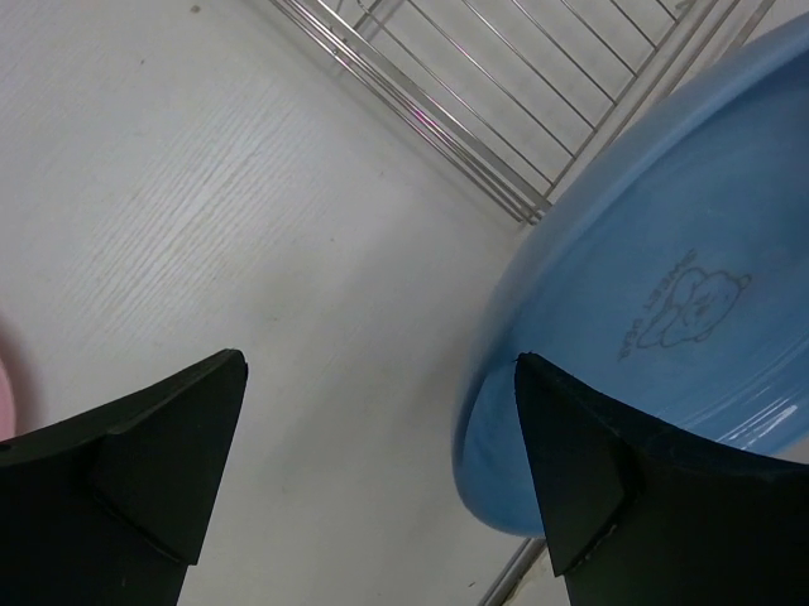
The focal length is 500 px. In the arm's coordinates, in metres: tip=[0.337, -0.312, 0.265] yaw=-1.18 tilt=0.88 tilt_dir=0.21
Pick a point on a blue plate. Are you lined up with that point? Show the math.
Blue plate: pixel (659, 284)
Where the gripper would land, going straight down: (322, 322)
Offset right in the picture ≈ 0.092 m
Offset up in the picture ≈ 0.024 m
Picture right, in the arm's axes = (cos(yaw), sin(yaw)) = (cos(-1.18), sin(-1.18)) = (0.381, -0.925)
Picture up, in the arm's axes = (-sin(yaw), cos(yaw)) = (0.925, 0.381)
Move = offset right · picture right + offset up · picture up = 0.092 · (0.381, -0.925) + 0.024 · (0.925, 0.381) = (0.057, -0.076) m
Goal = tip + move = (0.337, -0.312) + (0.057, -0.076) = (0.394, -0.388) m
Length of the move = √(0.057² + (-0.076)²) = 0.095 m
Lined up (within 0.02 m)? 0.095 ≥ 0.02, so no
